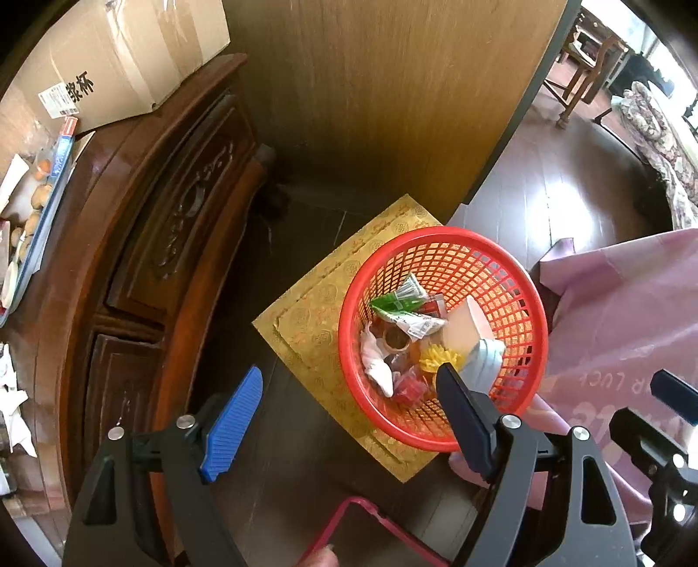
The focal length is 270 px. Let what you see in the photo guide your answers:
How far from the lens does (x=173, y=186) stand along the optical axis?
24.4cm

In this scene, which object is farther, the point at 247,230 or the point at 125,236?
the point at 247,230

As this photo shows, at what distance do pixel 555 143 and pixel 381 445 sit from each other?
1.28 m

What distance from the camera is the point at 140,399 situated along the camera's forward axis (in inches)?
10.08

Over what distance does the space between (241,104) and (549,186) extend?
0.95 metres

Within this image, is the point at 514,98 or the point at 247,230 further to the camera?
the point at 247,230

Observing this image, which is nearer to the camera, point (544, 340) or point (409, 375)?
point (544, 340)

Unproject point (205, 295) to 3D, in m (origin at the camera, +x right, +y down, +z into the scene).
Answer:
(-0.230, -0.002, 0.382)

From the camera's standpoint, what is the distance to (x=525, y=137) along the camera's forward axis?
2.470 ft

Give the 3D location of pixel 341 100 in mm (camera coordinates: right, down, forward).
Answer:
(-16, -329, 363)

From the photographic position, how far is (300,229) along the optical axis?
62.7 cm

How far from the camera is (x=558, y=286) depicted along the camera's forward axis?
21.99 inches

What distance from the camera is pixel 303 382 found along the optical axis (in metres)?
0.39

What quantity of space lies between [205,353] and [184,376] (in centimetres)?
21.0

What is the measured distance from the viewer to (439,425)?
0.24m

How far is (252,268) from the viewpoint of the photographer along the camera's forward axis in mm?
603

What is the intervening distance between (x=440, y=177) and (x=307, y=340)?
0.40m
